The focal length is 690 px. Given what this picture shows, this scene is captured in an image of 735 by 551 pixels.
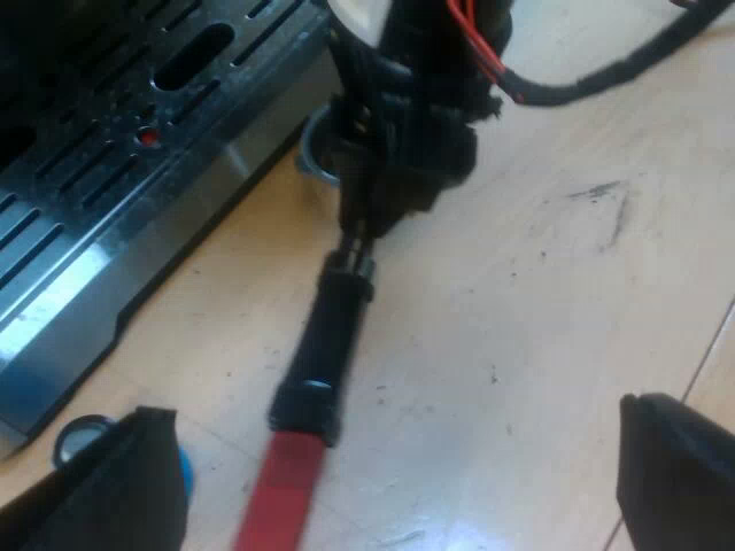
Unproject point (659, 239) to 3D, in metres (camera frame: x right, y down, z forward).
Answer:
(0.157, -0.030, 0.389)

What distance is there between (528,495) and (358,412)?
0.088 metres

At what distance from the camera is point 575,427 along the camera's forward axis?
0.339m

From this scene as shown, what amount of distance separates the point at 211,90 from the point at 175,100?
0.019 m

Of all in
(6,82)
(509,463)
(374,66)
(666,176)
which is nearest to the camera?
(374,66)

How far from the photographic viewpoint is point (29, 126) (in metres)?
0.352

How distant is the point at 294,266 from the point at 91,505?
294mm

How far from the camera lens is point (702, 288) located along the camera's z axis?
0.374m

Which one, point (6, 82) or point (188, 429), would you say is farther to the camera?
point (6, 82)

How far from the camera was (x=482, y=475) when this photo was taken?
0.327 metres

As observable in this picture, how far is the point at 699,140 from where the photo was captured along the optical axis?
0.422 metres

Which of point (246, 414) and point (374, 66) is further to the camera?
point (246, 414)

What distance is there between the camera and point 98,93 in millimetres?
361

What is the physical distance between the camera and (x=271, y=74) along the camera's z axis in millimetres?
367

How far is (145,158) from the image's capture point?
342 mm

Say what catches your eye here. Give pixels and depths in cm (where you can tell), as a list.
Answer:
- blue tamper (82,442)
- holder (331,338): 27.1 cm
- bench (551,300): 37.0 cm

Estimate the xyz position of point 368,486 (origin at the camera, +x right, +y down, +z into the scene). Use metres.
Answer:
(-0.004, 0.090, 0.325)

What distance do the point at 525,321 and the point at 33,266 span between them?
238mm
